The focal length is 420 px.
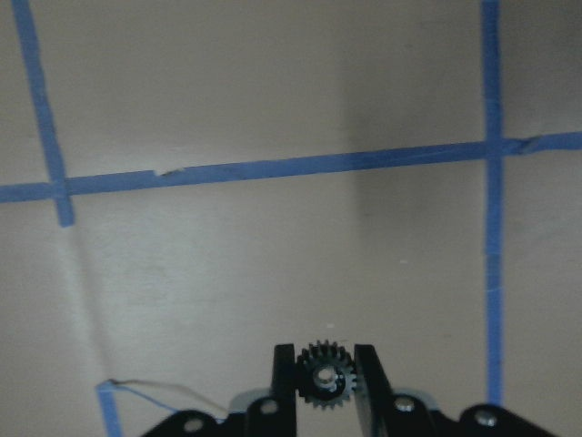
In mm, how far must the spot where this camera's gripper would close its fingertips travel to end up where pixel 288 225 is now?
102

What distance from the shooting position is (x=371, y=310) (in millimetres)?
258

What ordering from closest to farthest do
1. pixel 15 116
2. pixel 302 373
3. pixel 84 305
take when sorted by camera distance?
1. pixel 302 373
2. pixel 15 116
3. pixel 84 305

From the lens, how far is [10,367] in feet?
0.86

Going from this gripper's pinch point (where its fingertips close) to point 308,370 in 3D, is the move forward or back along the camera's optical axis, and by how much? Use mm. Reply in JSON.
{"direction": "back", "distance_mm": 23}

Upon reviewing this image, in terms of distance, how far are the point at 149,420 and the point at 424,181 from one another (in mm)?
228

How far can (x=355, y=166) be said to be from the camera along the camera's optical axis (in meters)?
0.24

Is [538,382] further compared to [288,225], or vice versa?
[538,382]

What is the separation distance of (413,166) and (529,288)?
0.11 m

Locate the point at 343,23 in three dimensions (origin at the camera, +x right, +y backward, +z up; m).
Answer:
(0.026, -0.222, 0.102)

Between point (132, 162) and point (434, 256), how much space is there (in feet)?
0.60

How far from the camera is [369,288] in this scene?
255mm

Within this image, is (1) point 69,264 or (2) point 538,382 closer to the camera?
(1) point 69,264

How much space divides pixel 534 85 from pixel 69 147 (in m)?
0.26

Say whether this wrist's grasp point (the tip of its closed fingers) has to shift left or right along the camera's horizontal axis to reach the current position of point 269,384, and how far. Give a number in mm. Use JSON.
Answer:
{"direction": "left", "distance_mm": 26}

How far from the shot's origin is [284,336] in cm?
26.1

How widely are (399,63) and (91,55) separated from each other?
0.16 m

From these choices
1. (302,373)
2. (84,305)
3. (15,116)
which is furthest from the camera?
(84,305)

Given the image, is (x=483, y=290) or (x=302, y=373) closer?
(x=302, y=373)

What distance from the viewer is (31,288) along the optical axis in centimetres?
25.2

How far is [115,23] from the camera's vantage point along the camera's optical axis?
0.22m

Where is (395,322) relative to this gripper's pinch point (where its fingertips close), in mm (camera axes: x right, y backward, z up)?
(51, -100, -6)

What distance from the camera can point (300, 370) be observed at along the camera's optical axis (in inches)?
5.41

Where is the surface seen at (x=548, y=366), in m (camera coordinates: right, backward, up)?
(0.163, -0.268, -0.094)

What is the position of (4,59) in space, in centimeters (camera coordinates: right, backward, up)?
(-15.4, -22.3, 8.5)

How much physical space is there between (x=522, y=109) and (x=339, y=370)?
183 mm

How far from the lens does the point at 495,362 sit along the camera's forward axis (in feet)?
0.88
